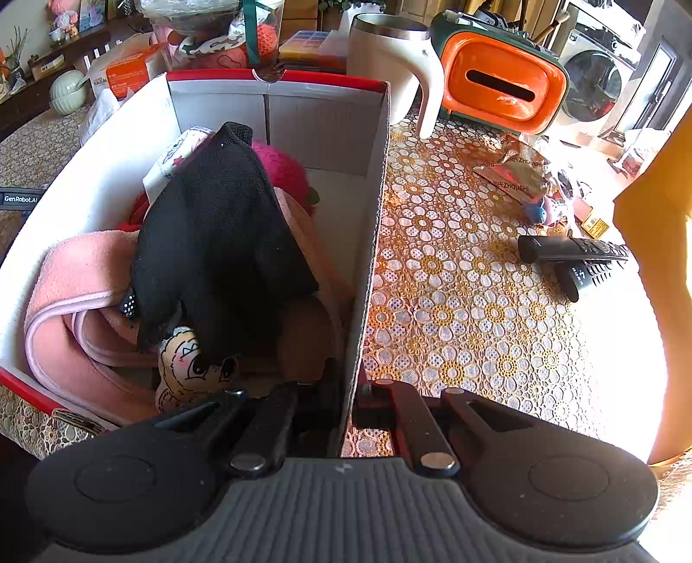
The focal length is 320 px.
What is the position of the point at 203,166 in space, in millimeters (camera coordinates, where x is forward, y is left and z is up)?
(159, 78, 68)

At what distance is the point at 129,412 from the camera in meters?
0.154

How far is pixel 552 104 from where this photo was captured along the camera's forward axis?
1.022 ft

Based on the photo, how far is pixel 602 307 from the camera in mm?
257

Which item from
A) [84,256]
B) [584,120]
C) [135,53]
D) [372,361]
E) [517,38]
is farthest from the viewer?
[584,120]

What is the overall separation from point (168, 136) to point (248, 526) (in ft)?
1.055

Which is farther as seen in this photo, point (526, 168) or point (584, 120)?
point (584, 120)

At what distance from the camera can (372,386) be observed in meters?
0.098

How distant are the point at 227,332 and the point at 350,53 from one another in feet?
1.074

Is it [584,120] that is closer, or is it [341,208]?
[341,208]

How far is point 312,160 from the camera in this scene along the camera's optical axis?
11.43 inches

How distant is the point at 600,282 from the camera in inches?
9.92

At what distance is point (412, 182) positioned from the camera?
309mm

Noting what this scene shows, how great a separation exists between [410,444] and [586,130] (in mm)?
2154

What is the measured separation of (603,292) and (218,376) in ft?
1.193

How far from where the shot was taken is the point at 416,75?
27.1 cm

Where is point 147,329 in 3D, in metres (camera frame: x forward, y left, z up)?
(0.148, 0.104, -0.021)
